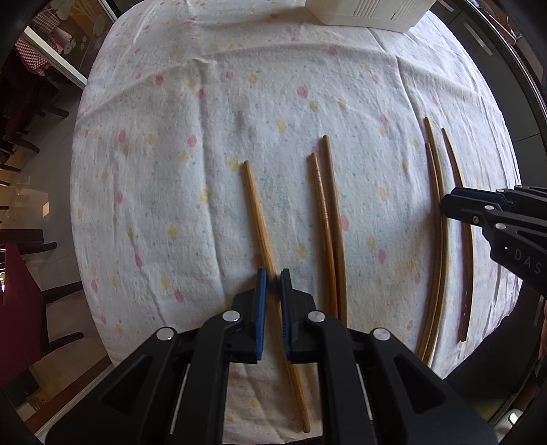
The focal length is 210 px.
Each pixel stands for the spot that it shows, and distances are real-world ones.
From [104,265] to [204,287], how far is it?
89 millimetres

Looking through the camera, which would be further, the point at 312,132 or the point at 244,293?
the point at 312,132

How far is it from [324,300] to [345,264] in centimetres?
2.8

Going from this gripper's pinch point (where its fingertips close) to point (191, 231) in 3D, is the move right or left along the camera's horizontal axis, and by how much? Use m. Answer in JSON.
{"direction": "left", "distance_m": 0.051}

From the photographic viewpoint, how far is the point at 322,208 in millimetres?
131

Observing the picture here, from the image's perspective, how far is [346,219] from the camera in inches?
5.24

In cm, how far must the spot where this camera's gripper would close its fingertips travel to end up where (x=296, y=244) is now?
2.7

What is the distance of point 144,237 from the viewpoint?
0.13 meters

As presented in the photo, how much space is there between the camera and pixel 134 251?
12.7 cm

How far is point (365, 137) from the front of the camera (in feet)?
0.44

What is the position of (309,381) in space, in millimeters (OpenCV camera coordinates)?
(30, 123, 130)

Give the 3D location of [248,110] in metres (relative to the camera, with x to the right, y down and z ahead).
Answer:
(-0.017, -0.080, 0.131)

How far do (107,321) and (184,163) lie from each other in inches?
5.86

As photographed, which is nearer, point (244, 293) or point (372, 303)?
point (244, 293)

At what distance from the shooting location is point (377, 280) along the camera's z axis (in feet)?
0.44

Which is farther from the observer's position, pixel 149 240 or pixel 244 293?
pixel 149 240

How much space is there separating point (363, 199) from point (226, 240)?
0.10 meters

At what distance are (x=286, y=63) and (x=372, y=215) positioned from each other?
0.443ft

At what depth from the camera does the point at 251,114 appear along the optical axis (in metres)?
0.13

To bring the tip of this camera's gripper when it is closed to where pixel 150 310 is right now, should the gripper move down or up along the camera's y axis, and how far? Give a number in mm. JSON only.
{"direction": "down", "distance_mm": 29}

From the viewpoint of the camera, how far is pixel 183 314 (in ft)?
0.42

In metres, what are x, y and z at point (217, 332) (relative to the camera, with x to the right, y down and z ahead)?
(-0.020, 0.040, 0.068)

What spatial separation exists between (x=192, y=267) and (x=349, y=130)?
0.14 m

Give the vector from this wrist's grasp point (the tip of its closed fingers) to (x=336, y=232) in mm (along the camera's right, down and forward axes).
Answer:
(42, -29, 0)

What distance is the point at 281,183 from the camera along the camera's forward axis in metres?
0.13
